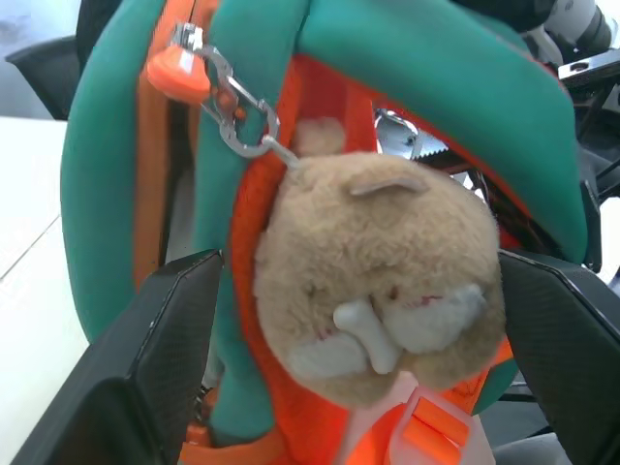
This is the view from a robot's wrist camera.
The photo places pixel (350, 17) at a depth of 89 mm.
The distance separating the tan plush toy at (373, 281) and pixel (261, 297) is roughly 29 mm.
The tan plush toy at (373, 281) lies at roughly 87 mm from the camera.
Of pixel (275, 409) and pixel (443, 377), nearest the camera position is pixel (443, 377).
When pixel (115, 326) and pixel (353, 170) are compared by camera distance, the farther is pixel (353, 170).
From pixel (147, 201) to pixel (350, 17) it is 71 mm.
The distance from the camera to pixel (147, 201) comes out to 107 mm.
